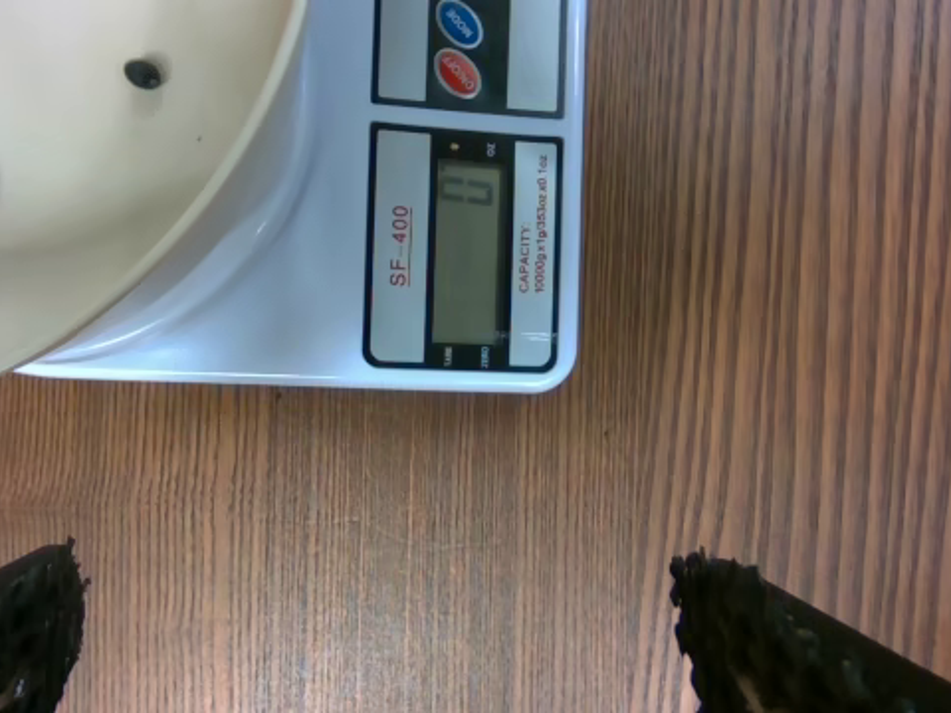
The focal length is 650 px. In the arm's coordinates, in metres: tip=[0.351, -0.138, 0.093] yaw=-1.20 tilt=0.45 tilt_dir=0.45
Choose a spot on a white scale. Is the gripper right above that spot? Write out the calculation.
White scale: pixel (387, 278)
Spot straight below the gripper: (405, 466)
Gap right in the picture: about -0.004 m
Gap up in the picture: about 0.055 m
Picture right, in the arm's axes = (cos(yaw), sin(yaw)) = (cos(-1.20), sin(-1.20)) = (0.362, -0.932)
Picture up, in the arm's axes = (-sin(yaw), cos(yaw)) = (0.932, 0.362)
Move = gap right * picture right + gap up * picture up = -0.004 * (0.362, -0.932) + 0.055 * (0.932, 0.362) = (0.050, 0.024) m
Target = tip + move = (0.351, -0.138) + (0.050, 0.024) = (0.401, -0.114) m
Distance to move = sqrt(0.050^2 + 0.024^2) = 0.055 m
Lined up (within 0.02 m)? 0.055 >= 0.02, so no
